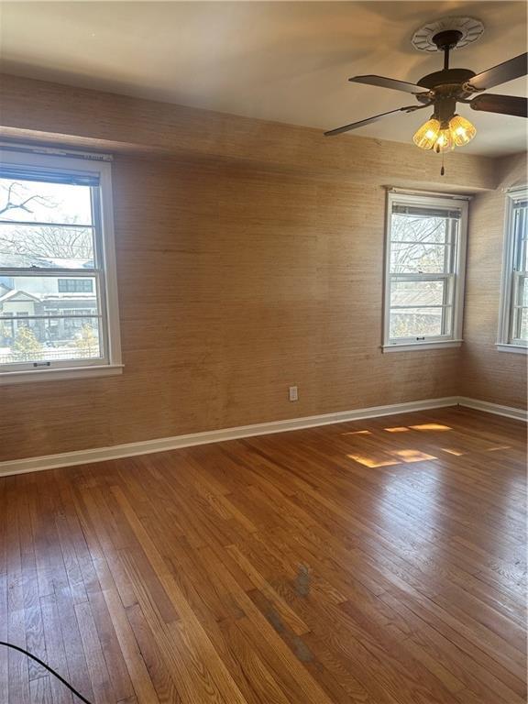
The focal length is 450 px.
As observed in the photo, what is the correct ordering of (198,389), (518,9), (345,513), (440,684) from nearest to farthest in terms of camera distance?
(440,684) → (518,9) → (345,513) → (198,389)

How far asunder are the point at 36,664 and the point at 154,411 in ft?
7.23

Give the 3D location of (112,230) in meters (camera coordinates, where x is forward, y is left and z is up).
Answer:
(3.43, 1.16, 0.93)

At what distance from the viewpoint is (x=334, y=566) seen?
2.18 m

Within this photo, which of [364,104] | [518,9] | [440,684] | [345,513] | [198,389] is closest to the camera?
[440,684]

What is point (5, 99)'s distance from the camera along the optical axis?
8.91ft

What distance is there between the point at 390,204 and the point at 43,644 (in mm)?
4426

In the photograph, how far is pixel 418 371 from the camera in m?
5.02

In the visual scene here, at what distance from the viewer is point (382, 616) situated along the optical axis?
1843mm

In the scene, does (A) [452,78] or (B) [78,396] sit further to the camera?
(B) [78,396]

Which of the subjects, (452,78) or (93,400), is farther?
(93,400)

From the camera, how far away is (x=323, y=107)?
3.24 metres

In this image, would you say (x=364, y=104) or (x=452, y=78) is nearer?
(x=452, y=78)

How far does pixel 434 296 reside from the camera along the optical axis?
5.10 m

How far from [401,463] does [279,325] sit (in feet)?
5.25

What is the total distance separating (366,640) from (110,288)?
2.84m

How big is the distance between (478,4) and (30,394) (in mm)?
3524

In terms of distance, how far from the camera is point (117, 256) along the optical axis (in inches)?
137

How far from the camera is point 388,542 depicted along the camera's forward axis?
7.84 feet

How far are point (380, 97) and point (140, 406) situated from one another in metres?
2.90

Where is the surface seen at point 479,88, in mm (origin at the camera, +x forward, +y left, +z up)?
(2145, -1032, 1259)

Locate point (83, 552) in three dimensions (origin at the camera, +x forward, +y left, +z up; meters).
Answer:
(2.32, 0.93, -1.04)

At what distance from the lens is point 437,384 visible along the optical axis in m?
5.17
